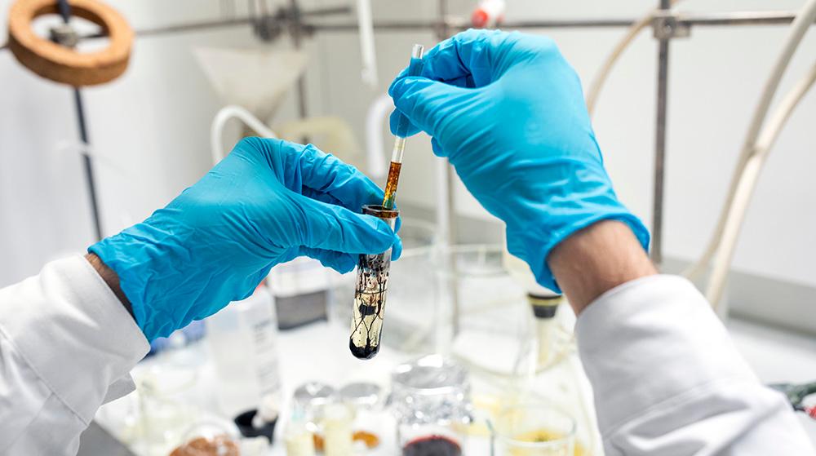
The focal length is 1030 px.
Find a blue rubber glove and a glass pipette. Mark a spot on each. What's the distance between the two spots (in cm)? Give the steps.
Blue rubber glove: pixel (245, 231), depth ≈ 67.3 cm
Glass pipette: pixel (401, 134), depth ≈ 68.4 cm
Gap in the image plane ≈ 12.0 cm
Depth gap = 68.4 - 67.3 = 1.1 cm
Total distance = √(gap in the image plane² + depth gap²) = √(12.0² + 1.1²) = 12.1 cm
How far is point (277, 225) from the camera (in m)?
0.680
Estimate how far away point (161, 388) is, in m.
0.936
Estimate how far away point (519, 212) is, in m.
0.601
